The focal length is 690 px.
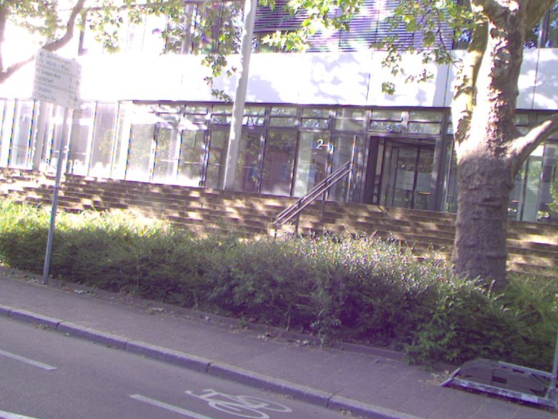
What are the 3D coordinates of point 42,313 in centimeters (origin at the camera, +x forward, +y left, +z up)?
(868, 305, -129)

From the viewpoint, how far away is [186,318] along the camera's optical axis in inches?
372

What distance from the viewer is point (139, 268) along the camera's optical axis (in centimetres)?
1035

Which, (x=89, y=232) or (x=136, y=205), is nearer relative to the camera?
(x=89, y=232)

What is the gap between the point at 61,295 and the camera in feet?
32.8

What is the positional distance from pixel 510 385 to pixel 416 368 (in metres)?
1.18

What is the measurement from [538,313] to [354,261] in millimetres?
2205

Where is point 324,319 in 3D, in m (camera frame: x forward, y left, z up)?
(8.79, -0.58, -1.35)

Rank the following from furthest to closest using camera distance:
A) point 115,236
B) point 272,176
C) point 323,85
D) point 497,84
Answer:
1. point 272,176
2. point 323,85
3. point 115,236
4. point 497,84

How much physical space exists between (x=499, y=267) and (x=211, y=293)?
3.80 meters

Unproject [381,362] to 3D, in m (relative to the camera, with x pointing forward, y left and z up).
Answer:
(8.11, -1.18, -1.71)

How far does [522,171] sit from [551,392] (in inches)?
113

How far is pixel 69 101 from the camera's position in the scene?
426 inches

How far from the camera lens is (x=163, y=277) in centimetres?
1010

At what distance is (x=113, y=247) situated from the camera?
35.5 feet

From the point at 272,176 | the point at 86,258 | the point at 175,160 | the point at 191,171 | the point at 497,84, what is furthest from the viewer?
the point at 272,176

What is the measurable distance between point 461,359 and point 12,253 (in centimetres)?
766

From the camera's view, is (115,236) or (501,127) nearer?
(501,127)

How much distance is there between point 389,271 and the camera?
8.89 m

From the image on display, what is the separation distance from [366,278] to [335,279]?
1.32 ft

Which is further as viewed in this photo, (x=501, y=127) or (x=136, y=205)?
(x=136, y=205)

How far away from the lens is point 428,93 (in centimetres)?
2159

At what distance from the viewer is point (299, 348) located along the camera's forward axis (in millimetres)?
8490
